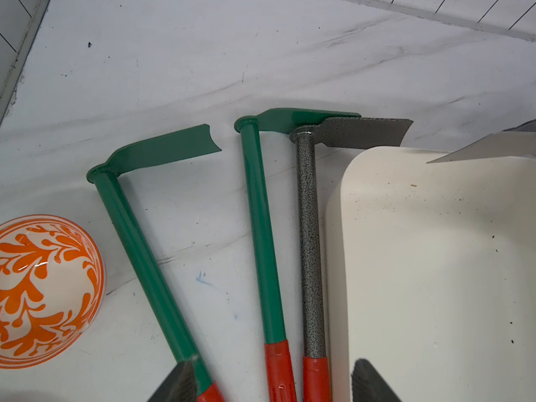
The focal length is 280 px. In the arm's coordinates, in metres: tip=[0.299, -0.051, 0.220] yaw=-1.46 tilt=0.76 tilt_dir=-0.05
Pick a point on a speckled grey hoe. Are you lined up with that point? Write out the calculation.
Speckled grey hoe: at (311, 243)
Spot straight below the gripper: (231, 324)
Error right in the picture ≈ 0.082 m
Error up in the picture ≈ 0.076 m
Picture right, in the arm's axes = (cos(yaw), sin(yaw)) = (cos(-1.46), sin(-1.46)) = (0.111, -0.994)
Picture up, in the arm's axes = (-sin(yaw), cos(yaw)) = (0.994, 0.111)
Move = error right × picture right + error up × picture up = 0.082 × (0.111, -0.994) + 0.076 × (0.994, 0.111) = (0.085, -0.073) m
New position = tip + move = (0.299, -0.051) + (0.085, -0.073) = (0.384, -0.124) m
Distance to move = √(0.085² + (-0.073)²) = 0.112 m
Lined up (within 0.02 m)? 0.112 ≥ 0.02, so no
